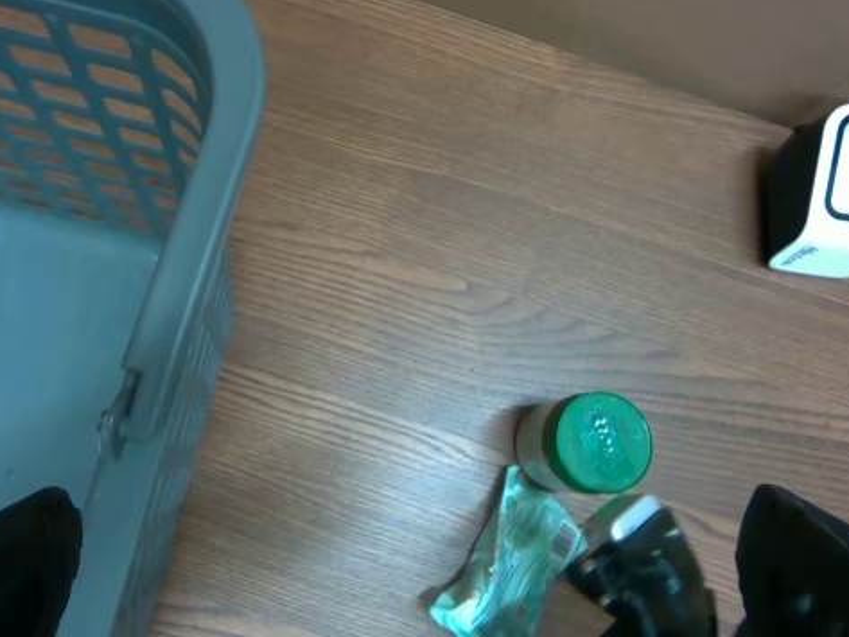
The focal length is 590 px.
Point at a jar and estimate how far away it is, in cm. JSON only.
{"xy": [586, 433], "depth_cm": 37.4}
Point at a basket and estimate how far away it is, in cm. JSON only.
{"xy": [38, 119], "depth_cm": 30.4}
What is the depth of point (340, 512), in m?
0.43
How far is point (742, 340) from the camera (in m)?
0.50
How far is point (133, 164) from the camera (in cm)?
32.4
